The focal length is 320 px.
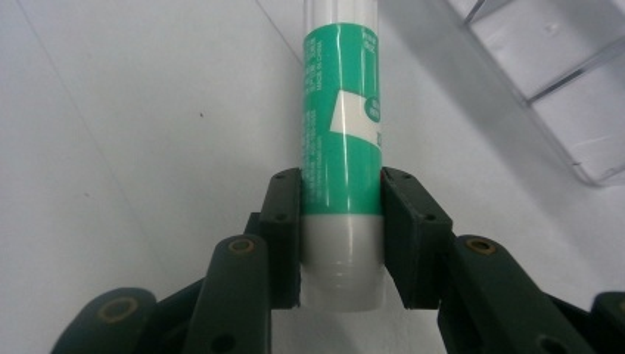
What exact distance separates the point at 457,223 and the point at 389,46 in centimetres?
7.8

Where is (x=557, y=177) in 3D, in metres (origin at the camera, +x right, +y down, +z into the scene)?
(0.097, 0.000, 0.125)

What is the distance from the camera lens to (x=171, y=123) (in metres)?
0.136

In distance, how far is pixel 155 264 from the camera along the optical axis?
127 mm

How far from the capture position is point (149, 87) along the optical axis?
0.139m

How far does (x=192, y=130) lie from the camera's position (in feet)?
0.443

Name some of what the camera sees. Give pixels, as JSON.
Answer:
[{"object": "clear box", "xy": [560, 96]}]

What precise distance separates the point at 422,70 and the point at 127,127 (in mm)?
128

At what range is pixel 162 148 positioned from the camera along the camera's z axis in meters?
0.135

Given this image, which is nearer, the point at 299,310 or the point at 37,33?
the point at 299,310

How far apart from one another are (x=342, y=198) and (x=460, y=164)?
0.236ft

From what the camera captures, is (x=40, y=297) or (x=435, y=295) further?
(x=40, y=297)

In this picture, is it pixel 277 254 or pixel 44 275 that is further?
pixel 44 275

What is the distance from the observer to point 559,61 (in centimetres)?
13.0

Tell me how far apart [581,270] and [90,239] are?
0.632 ft

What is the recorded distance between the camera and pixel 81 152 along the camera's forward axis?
136 mm

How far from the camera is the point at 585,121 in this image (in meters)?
0.126

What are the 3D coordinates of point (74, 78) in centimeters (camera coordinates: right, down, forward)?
(-10.5, -4.3, 14.1)
